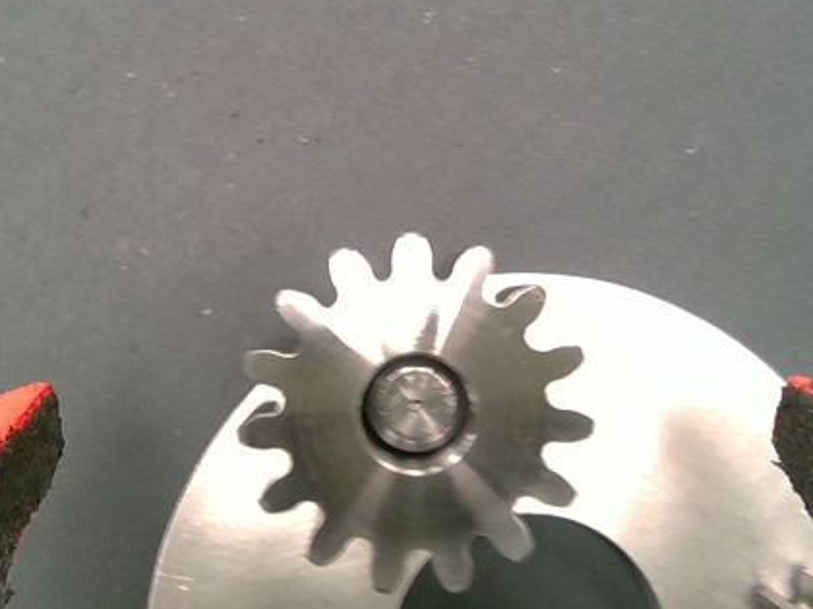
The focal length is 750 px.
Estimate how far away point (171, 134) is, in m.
0.147
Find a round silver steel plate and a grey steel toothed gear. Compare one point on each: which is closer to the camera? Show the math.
Round silver steel plate: pixel (641, 399), depth: about 13.8 cm
Grey steel toothed gear: pixel (413, 410), depth: about 9.9 cm
Depths: 9.9 < 13.8
Answer: grey steel toothed gear
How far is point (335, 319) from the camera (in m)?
0.102
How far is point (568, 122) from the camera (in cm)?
15.2
